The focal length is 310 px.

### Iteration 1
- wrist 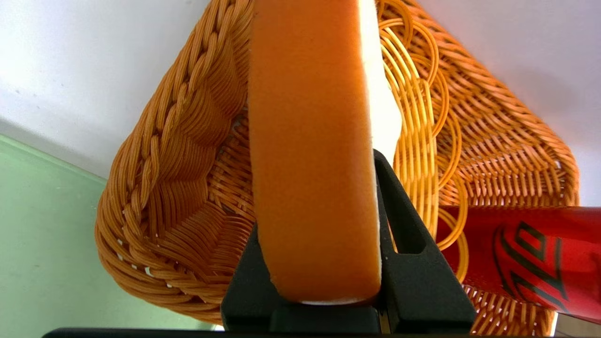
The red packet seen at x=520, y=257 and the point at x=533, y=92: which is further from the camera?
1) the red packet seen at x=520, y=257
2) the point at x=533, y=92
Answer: 2
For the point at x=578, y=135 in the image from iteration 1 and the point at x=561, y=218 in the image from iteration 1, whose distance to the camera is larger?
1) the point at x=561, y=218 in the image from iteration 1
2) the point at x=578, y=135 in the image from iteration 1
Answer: 2
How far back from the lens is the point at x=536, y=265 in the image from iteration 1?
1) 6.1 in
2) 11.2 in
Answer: 1

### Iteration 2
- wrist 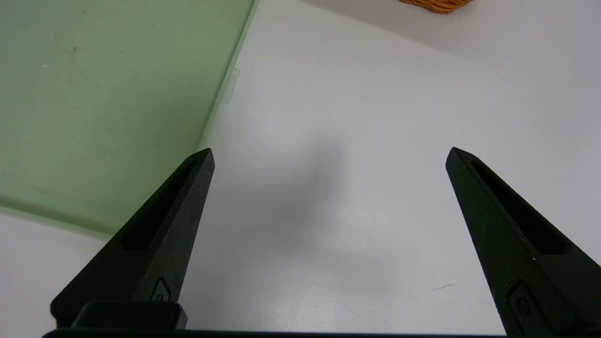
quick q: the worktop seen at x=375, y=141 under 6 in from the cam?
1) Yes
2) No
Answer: 2
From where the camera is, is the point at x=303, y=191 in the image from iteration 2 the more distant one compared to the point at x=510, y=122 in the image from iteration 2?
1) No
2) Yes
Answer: 1
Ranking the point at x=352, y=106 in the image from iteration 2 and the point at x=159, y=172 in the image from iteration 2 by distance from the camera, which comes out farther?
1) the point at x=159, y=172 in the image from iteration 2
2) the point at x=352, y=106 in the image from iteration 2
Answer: 2
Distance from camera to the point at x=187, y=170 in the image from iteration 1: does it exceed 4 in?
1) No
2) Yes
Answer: 2
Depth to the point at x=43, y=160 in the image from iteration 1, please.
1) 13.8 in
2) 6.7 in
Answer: 2
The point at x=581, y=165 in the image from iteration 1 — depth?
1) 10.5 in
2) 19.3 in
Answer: 1
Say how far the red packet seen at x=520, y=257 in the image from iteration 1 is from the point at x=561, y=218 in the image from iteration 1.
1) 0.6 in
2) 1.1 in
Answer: 2
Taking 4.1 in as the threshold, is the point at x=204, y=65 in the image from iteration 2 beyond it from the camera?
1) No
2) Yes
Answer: 2
